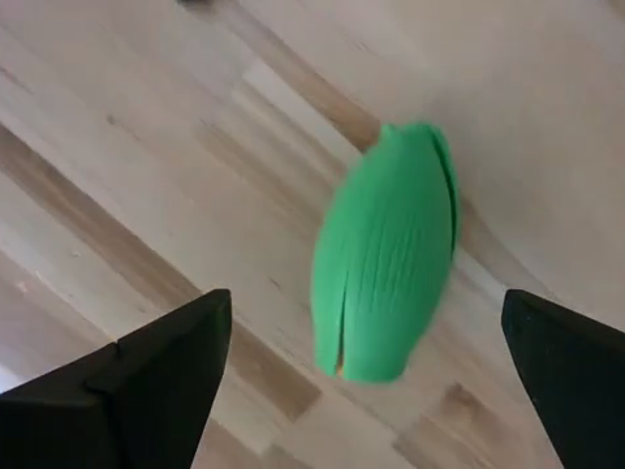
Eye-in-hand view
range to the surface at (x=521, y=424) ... 8.1 inches.
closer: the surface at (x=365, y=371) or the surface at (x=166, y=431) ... The surface at (x=166, y=431).
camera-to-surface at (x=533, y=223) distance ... 7.4 inches.
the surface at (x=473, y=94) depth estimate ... 7.0 inches.
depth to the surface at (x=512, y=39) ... 6.8 inches.
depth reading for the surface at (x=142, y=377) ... 2.6 inches.
